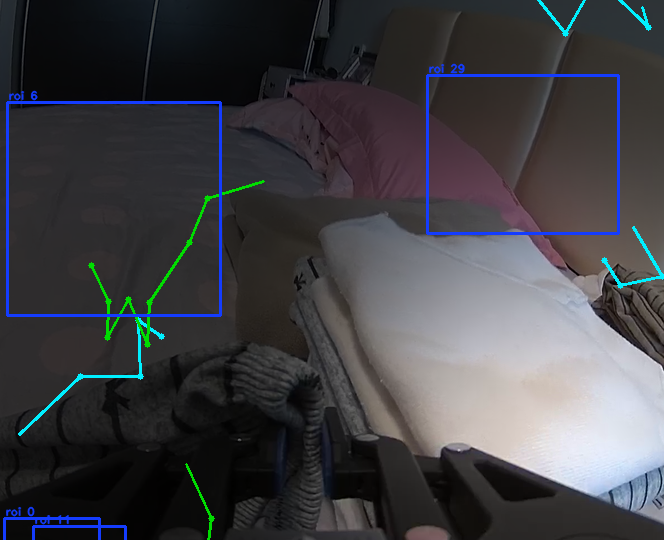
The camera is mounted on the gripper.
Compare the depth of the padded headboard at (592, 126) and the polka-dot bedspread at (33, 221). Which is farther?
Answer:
The padded headboard
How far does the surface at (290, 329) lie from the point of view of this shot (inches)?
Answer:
14.9 inches
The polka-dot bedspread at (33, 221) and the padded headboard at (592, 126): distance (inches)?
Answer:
42.0 inches
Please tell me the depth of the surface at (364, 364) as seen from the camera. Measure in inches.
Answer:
8.8 inches
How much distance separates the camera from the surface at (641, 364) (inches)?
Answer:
9.5 inches
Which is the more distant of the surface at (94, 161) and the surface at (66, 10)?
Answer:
The surface at (66, 10)
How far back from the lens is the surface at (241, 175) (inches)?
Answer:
31.8 inches
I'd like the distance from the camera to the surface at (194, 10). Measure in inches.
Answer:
74.6 inches
